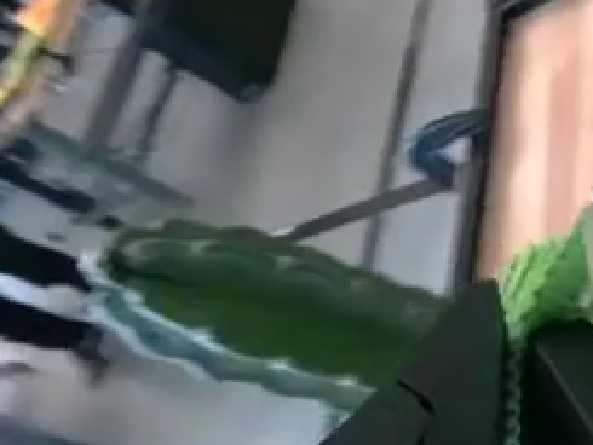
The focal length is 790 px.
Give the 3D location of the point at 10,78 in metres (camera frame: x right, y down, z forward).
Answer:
(-1.230, -0.641, 3.703)

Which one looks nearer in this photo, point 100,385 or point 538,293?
point 538,293

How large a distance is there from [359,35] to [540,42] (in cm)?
253.6

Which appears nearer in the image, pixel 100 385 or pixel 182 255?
pixel 182 255

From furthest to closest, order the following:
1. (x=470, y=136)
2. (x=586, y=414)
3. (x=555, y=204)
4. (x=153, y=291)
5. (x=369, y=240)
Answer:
1. (x=369, y=240)
2. (x=470, y=136)
3. (x=555, y=204)
4. (x=153, y=291)
5. (x=586, y=414)

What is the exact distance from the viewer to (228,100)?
157.42 inches

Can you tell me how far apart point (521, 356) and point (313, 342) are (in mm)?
228

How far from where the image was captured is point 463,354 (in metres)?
0.079

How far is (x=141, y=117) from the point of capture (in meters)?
4.190

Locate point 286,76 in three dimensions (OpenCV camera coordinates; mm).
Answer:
(-31, -666, 3606)

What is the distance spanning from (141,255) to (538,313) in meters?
0.224

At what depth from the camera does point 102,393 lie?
3687mm

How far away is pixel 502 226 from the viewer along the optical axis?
2.194 ft

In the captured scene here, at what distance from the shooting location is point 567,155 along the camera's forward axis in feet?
2.086

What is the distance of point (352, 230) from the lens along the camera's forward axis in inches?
103.19

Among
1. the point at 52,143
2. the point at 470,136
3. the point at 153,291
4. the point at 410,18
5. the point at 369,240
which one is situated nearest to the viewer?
the point at 153,291

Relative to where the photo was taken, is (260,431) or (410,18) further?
(410,18)

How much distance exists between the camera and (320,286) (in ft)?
1.035

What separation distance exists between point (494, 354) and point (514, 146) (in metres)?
0.654

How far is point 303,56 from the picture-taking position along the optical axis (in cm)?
355.2

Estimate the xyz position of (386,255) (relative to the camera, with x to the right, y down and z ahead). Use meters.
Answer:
(0.282, 0.100, 2.415)

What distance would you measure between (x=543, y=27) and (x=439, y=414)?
29.16 inches

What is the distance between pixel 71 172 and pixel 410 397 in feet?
13.336
